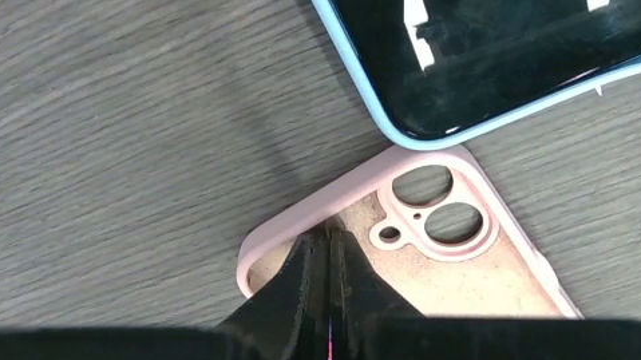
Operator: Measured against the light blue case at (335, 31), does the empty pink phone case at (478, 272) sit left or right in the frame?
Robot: right
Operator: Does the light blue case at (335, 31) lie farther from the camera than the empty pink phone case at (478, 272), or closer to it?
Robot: closer
